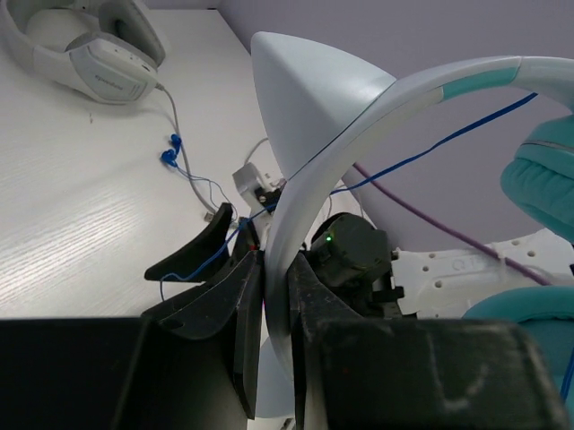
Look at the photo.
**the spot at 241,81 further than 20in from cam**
Yep

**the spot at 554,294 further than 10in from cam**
Nope

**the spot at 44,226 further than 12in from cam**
Yep

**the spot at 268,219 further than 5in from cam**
Yep

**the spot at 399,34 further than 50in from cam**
Nope

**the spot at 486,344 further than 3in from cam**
Nope

